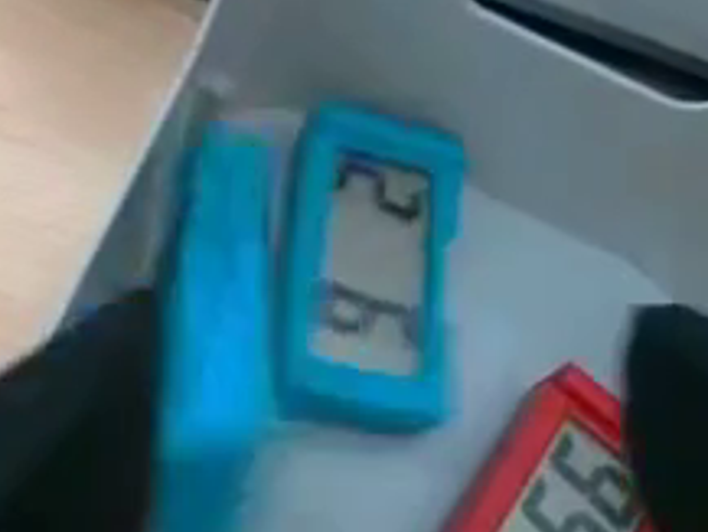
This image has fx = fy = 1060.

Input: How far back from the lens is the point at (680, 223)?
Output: Roughly 9.0 in.
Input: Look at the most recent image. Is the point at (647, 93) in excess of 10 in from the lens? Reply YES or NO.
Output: NO.
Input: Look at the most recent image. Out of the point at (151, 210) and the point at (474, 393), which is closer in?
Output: The point at (151, 210).
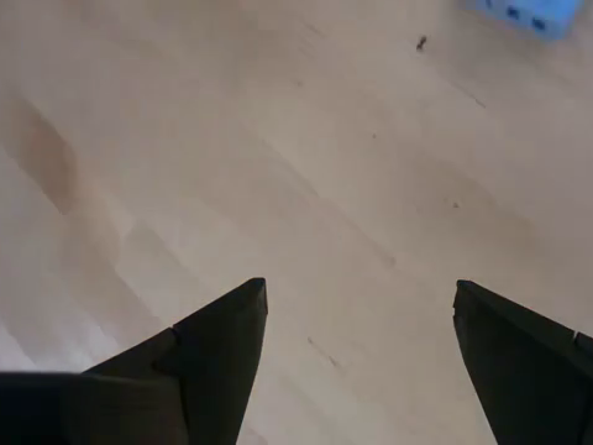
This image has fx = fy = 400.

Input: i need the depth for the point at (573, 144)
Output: Roughly 5.6 in.
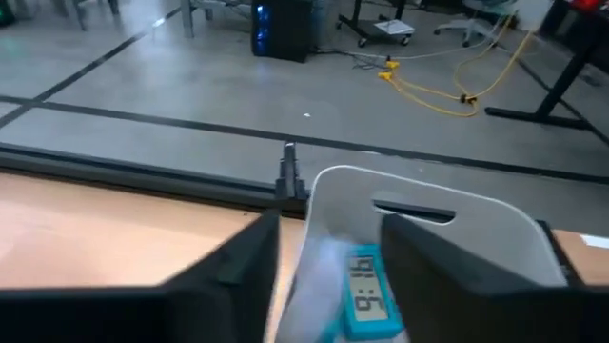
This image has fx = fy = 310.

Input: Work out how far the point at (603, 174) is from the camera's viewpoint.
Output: Roughly 72.2 in.
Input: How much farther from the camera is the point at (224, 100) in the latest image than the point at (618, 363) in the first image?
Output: 71.5 in.
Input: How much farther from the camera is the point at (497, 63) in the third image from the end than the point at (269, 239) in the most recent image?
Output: 4.9 in.
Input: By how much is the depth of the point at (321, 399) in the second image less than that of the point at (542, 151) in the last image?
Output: 68.7 in.
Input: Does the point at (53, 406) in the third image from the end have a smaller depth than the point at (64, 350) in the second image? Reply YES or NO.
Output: YES.
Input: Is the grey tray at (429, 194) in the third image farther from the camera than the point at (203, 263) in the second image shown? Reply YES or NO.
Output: NO.
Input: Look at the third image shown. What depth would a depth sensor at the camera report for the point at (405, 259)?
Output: Roughly 3.3 in.
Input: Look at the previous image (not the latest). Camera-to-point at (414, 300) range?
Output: Roughly 7.2 in.
